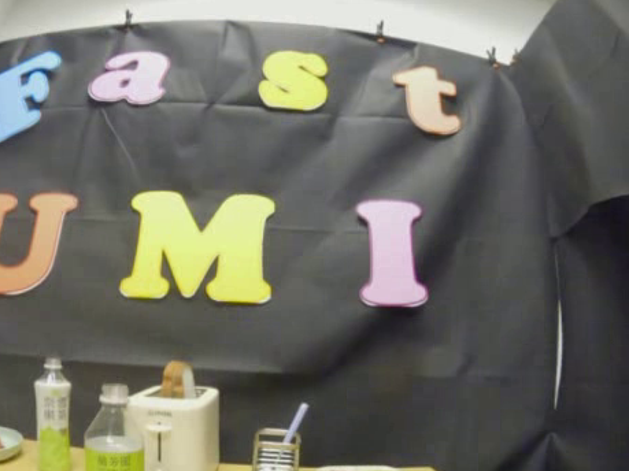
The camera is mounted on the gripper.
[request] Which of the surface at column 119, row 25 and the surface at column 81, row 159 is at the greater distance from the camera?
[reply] surface at column 119, row 25
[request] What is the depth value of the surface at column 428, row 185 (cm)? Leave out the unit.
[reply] 108.6
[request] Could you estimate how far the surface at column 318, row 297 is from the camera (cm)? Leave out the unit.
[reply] 94.8
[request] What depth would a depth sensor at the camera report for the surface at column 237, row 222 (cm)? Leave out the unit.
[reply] 98.8
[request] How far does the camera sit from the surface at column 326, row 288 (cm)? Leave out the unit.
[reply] 95.9
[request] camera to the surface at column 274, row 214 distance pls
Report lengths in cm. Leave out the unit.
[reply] 100.8
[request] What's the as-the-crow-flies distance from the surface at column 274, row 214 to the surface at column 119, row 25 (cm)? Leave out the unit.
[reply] 93.8
